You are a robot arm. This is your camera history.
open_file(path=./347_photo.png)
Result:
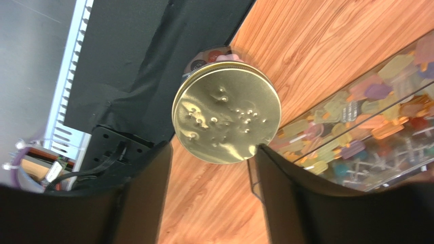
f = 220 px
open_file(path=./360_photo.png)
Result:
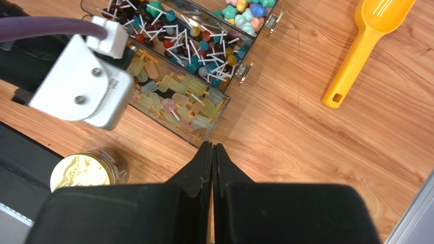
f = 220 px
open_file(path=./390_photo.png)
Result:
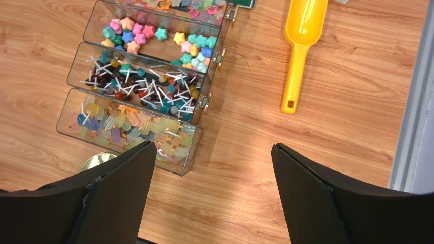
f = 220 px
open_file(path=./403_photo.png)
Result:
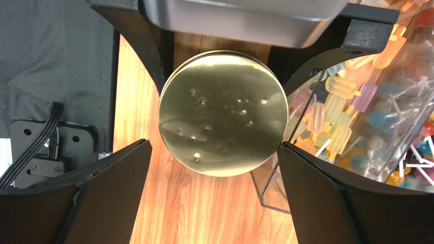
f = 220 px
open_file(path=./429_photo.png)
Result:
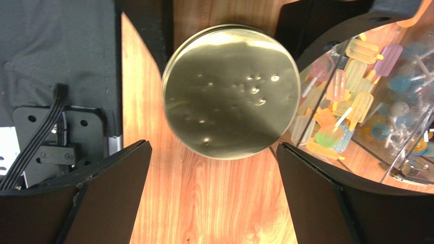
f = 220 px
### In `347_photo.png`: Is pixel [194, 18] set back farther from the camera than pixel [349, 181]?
No.

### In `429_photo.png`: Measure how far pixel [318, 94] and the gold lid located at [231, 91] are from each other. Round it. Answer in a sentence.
The vector from pixel [318, 94] to the gold lid located at [231, 91] has a length of 11 centimetres.

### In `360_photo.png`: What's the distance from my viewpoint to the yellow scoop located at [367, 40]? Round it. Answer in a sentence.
The yellow scoop located at [367, 40] sits 29 centimetres from the camera.

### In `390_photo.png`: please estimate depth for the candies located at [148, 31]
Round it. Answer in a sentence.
From the look of it, the candies located at [148, 31] are 40 centimetres from the camera.

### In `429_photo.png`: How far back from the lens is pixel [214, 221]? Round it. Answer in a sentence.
The estimated depth of pixel [214, 221] from the camera is 25 centimetres.

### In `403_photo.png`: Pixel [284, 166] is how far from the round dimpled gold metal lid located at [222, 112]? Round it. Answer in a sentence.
Between the round dimpled gold metal lid located at [222, 112] and pixel [284, 166], the distance is 5 centimetres.

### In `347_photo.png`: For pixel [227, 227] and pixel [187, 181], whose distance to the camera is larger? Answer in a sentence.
Comparing pixel [187, 181] and pixel [227, 227], the more distant object is pixel [227, 227].

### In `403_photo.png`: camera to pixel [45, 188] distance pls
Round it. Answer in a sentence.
Pixel [45, 188] is at a depth of 7 centimetres.

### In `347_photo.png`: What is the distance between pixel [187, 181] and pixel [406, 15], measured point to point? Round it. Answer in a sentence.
distance from pixel [187, 181] to pixel [406, 15] is roughly 29 centimetres

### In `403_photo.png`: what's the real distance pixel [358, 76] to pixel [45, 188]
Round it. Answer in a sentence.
From pixel [358, 76] to pixel [45, 188] it is 24 centimetres.

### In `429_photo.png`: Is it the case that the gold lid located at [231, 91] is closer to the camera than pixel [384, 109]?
Yes.

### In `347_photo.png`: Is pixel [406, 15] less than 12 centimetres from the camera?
No.

